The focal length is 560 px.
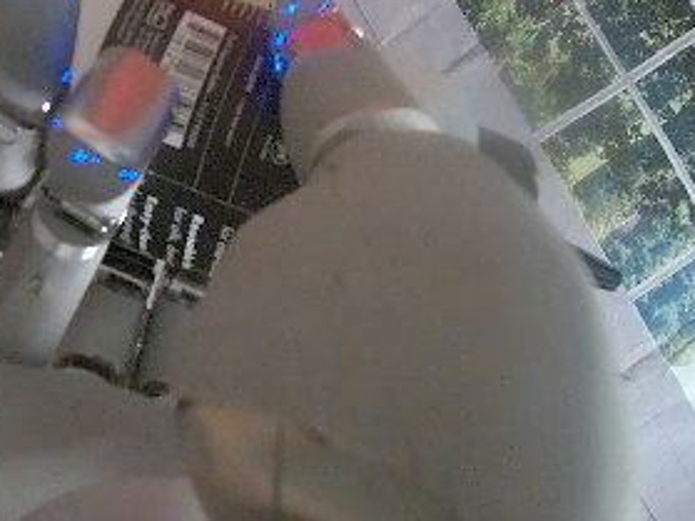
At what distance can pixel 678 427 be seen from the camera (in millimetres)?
769

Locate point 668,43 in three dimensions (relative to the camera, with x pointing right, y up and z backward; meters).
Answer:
(0.355, 0.236, -0.770)

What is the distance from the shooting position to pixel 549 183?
2.392ft

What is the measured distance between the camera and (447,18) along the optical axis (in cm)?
69.7

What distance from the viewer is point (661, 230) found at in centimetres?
76.5

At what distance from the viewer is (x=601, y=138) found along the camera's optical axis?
0.747 meters

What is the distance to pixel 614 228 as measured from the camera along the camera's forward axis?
0.750m

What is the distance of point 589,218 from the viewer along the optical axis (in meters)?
0.742

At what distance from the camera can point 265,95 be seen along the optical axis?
0.383ft

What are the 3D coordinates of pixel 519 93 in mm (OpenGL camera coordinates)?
(186, 180, -720)

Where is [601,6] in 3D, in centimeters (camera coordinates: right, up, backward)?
(28.1, 27.6, -74.8)

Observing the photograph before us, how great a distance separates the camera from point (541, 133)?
72.7 centimetres
